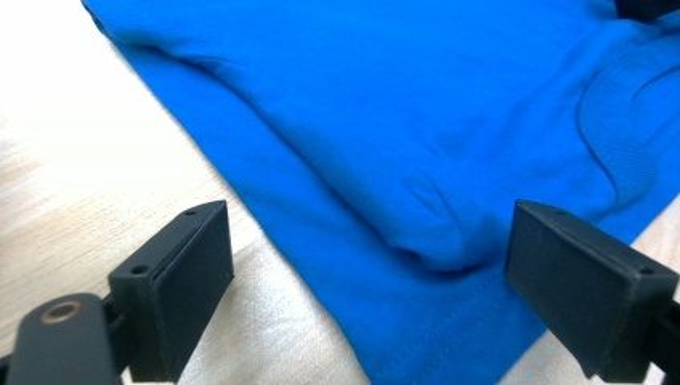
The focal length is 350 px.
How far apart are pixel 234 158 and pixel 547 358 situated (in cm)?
10.9

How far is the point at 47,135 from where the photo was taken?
0.128 m

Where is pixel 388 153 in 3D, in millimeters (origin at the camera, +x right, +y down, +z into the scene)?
(16, -13, 113)

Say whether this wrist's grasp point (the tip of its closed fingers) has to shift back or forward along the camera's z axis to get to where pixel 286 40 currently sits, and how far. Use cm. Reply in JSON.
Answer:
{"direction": "forward", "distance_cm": 3.0}

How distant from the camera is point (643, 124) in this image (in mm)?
128

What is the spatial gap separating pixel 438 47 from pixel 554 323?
0.387 feet

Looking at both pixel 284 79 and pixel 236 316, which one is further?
pixel 284 79

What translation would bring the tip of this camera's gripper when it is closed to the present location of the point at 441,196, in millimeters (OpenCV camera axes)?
(21, -6, -10)

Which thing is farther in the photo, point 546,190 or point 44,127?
point 44,127

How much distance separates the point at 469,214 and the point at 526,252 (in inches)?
0.83

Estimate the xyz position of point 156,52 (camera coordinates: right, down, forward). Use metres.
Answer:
(-0.077, -0.059, 0.144)

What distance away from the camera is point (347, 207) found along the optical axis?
102mm

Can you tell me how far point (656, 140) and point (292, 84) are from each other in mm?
133

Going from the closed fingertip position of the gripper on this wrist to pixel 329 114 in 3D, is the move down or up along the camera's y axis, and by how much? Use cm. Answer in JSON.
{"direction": "up", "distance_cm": 3.4}

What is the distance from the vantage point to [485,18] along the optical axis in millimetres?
163

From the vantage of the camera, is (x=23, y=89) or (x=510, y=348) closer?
(x=510, y=348)

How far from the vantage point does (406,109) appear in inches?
5.03

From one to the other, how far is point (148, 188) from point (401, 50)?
0.368 ft

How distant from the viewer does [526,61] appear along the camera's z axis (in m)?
0.149

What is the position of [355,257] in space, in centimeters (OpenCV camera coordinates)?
(0.4, 1.7, 9.4)

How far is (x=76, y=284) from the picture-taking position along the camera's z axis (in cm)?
10.1

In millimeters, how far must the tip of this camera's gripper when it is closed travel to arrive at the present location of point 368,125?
31

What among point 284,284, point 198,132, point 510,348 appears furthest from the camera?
point 198,132

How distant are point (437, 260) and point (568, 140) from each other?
0.241 ft

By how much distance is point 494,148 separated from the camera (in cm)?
11.8

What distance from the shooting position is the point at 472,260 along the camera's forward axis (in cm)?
9.3

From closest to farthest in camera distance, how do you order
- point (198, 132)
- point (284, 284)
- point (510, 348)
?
point (510, 348) < point (284, 284) < point (198, 132)
